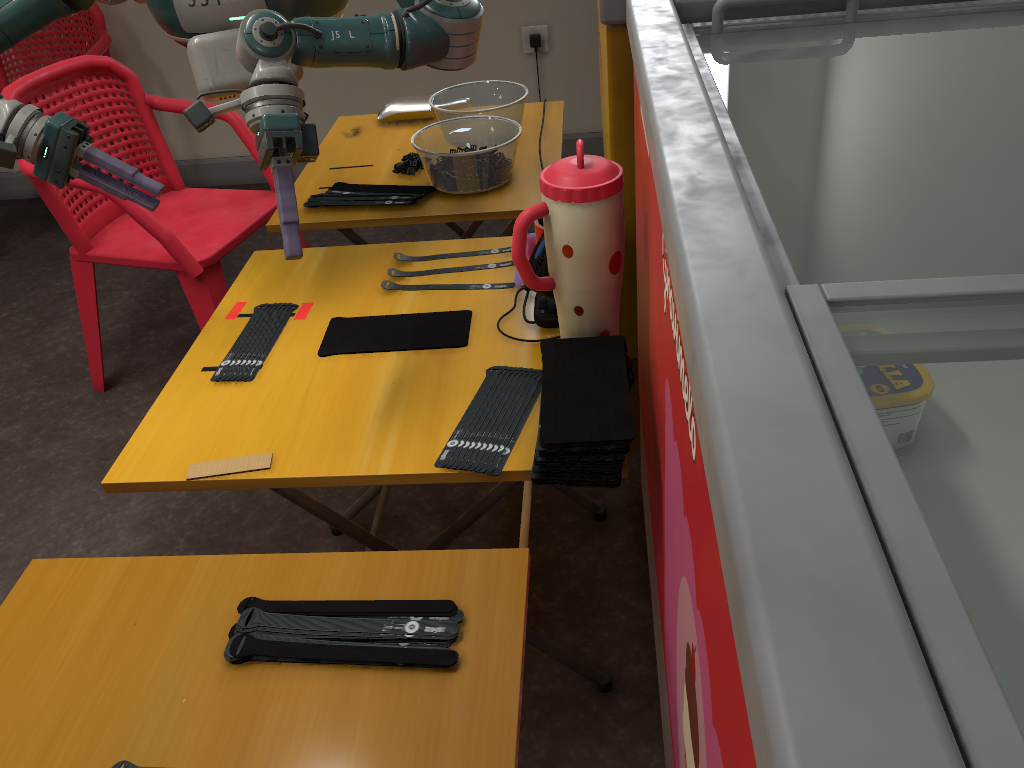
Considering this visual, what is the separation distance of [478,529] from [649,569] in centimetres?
37.1

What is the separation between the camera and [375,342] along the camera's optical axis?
124.5 cm

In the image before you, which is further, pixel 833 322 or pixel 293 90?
pixel 293 90

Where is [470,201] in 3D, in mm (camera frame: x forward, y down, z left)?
(1630, -326, 74)

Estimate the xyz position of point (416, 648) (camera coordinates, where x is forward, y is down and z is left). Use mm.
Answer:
(795, 231, 83)

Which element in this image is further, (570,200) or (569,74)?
(569,74)

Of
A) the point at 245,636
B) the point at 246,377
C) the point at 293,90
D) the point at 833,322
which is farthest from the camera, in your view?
the point at 246,377

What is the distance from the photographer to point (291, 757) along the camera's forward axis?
2.381 ft

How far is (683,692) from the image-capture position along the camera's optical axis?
773 mm

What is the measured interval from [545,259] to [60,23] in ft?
8.211

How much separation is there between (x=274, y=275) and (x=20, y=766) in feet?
2.823

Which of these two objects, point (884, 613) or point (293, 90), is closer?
point (884, 613)

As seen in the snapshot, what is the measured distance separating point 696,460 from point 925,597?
245 mm

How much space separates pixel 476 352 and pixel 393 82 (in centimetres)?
212.4

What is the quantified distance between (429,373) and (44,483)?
1.171 m

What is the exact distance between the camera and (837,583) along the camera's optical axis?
13.24 inches

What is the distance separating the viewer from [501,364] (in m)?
1.176

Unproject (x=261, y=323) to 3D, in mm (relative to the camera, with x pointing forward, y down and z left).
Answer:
(1319, -87, 362)

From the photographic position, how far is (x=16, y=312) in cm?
259.7

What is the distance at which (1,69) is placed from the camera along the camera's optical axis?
2.946 m

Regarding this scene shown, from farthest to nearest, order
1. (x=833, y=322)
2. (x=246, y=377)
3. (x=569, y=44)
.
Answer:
(x=569, y=44) > (x=246, y=377) > (x=833, y=322)

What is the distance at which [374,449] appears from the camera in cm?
105.1

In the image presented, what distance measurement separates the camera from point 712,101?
899mm
